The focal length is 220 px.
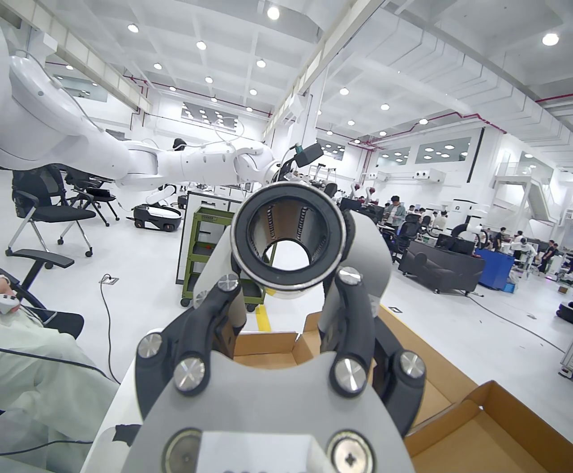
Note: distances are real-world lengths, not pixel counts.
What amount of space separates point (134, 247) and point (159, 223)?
75.7 centimetres

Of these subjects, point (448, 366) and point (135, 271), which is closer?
point (448, 366)

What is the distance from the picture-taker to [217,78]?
5.735 m

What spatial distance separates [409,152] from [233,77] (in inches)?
223.50

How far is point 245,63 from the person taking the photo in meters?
4.918

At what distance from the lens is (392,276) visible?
2.988 meters

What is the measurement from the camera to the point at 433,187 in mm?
5912

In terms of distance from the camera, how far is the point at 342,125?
6692 millimetres

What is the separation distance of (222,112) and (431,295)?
717.4cm

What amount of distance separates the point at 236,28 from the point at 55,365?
5.278 meters

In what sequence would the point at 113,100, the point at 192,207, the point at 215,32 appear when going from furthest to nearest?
the point at 113,100, the point at 215,32, the point at 192,207

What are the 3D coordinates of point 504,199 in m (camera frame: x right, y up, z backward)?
(5.332, 0.641, -4.707)

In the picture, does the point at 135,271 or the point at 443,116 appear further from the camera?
the point at 443,116

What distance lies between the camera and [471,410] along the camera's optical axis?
291 mm

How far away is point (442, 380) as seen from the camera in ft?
1.333

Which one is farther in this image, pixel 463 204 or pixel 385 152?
pixel 385 152

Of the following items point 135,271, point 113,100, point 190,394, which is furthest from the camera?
point 113,100

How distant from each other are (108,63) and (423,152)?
911.3 cm

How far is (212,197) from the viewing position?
1803 mm

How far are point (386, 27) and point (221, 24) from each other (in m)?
2.913

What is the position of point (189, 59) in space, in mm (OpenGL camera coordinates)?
(-2232, 4079, -5036)

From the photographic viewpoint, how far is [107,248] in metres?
2.243

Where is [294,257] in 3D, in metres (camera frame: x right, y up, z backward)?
(0.190, -0.437, -3.014)
